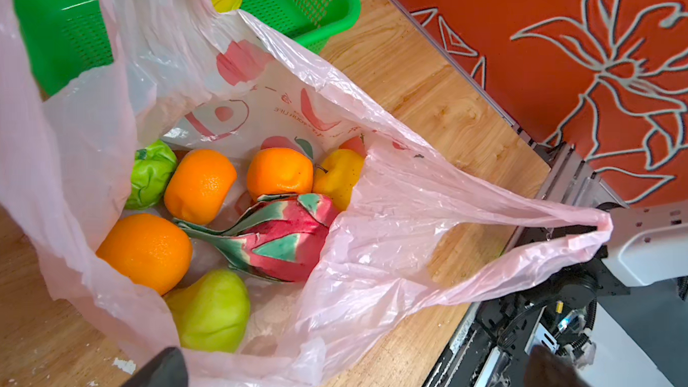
Q: Which way should the orange at pixel <205, 175> slide to get closer to the centre of the photo, left or right? Return JSON.
A: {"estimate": "right"}
Q: After turning this image 90 degrees to the right, is the plastic bag at pixel <208, 78> in the bottom or top half? Return JSON.
A: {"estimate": "top"}
Q: With a dark bar growing down from the image's top, would the pink-and-green dragon fruit at pixel <272, 245> stay uncovered longer than the orange at pixel <205, 175>? Return JSON.
A: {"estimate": "yes"}
Q: Sideways bump of the orange at pixel <205, 175> with the gripper: leading edge is left or right, camera view? Return JSON.
A: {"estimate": "left"}
